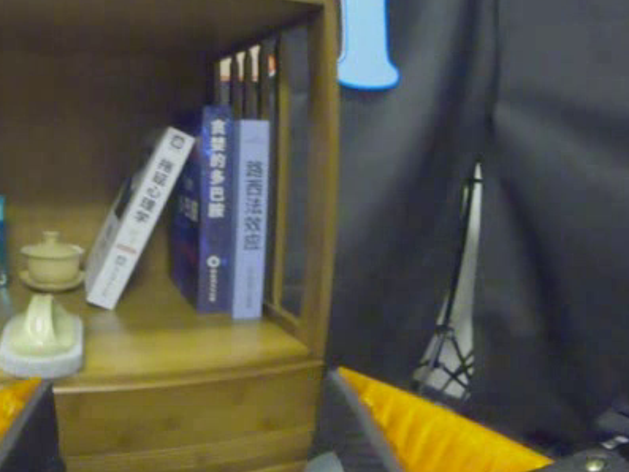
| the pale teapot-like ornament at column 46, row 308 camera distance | 41 cm |
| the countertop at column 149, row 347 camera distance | 48 cm |
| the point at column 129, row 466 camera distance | 41 cm |
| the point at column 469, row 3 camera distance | 110 cm |
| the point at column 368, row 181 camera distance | 99 cm |
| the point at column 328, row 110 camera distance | 47 cm |
